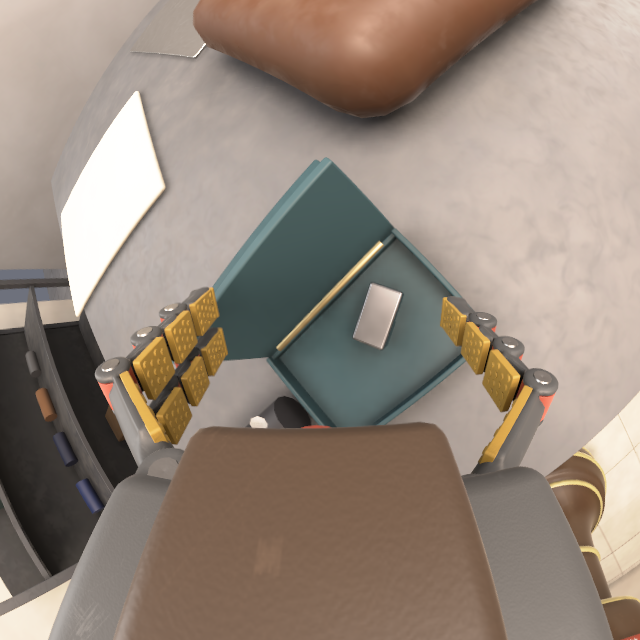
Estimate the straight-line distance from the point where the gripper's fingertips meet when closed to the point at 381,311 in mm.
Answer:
123

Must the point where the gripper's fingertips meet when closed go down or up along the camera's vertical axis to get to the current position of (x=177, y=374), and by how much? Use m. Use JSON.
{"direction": "down", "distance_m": 0.028}

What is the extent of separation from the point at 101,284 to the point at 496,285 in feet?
2.356

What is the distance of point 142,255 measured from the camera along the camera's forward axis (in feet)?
1.530

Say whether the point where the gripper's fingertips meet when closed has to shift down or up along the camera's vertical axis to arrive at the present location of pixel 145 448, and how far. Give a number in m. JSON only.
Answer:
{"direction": "down", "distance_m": 0.035}

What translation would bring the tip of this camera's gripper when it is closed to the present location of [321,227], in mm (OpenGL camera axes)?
(-5, 66, -45)

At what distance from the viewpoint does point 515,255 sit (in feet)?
0.825

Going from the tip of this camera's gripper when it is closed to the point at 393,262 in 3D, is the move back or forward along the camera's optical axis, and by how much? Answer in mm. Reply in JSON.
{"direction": "forward", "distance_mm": 126}

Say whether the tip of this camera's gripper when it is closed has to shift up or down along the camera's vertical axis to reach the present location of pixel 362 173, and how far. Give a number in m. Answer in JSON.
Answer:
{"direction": "up", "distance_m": 0.162}

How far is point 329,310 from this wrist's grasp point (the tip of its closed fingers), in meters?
0.158

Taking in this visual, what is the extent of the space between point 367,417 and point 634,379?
12.80 inches

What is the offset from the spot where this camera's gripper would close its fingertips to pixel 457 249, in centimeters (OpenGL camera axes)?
(13.3, 6.9, -10.6)

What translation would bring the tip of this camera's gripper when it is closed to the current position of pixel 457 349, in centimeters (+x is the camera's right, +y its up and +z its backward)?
(13.1, -3.1, -10.8)

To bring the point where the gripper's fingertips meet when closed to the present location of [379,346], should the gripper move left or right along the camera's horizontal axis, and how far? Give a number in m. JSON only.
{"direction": "right", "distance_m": 0.051}

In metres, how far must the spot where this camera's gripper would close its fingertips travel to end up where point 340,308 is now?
0.154

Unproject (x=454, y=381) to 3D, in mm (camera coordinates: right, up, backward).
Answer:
(140, -64, -287)

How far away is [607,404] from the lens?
8.42 inches

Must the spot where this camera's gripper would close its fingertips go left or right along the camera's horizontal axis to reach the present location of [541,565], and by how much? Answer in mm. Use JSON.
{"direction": "right", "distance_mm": 27}

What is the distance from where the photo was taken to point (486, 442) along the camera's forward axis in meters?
0.276

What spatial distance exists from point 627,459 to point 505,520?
1.486 metres
